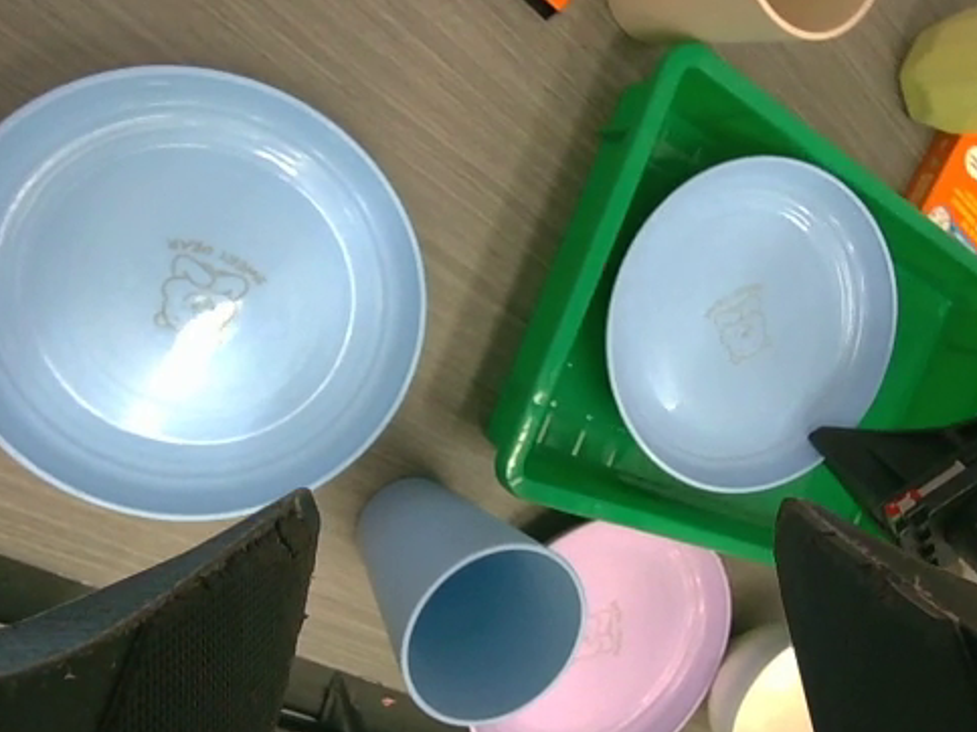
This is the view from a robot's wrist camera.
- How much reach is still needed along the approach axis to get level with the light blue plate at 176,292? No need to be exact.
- For the fingertips to be even with the light blue plate at 176,292, the arm must advance 20 centimeters.
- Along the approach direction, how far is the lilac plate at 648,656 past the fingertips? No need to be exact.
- For the fingertips to be even with the lilac plate at 648,656, the arm must advance 14 centimeters.
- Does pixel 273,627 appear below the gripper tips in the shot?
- Yes.
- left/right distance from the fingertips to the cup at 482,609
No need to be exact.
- Measured sideways from the fingers, the position of the cup at 482,609 is 4 centimeters left.
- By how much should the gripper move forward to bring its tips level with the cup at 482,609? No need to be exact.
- Ignoring sideways offset, the cup at 482,609 is ahead of the fingertips along the gripper's axis by 10 centimeters.
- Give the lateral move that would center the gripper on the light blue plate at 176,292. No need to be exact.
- In the left-right direction, the light blue plate at 176,292 is displaced from the claw by 18 centimeters left.
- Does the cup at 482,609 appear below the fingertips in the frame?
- Yes.
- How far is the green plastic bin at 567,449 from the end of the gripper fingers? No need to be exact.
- Distance from the fingertips to the green plastic bin at 567,449: 33 centimeters.
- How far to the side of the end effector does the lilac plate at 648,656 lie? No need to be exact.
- The TCP must translate sideways to align with the lilac plate at 648,656, by 6 centimeters right.
